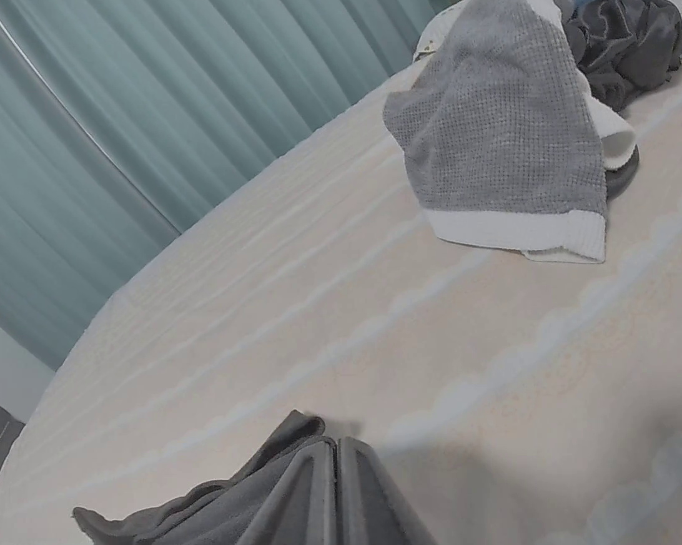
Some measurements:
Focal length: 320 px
> How much distance separates the camera from the spot at [46, 420]?
Approximately 54.6cm
> Give me the range from the camera to the spot at [578, 90].
Approximately 14.0cm
> What's the depth of the spot at [273, 402] in this frame?
Approximately 20.7cm
> From where this photo was taken, how far away is the spot at [331, 74]?
Approximately 123.0cm
> Please tell me the depth of the spot at [349, 25] as seen from the camera.
Approximately 114.7cm
> How far away from the viewer does the spot at [465, 137] sit?
Approximately 19.8cm
> distance camera the spot at [549, 118]
Approximately 15.8cm
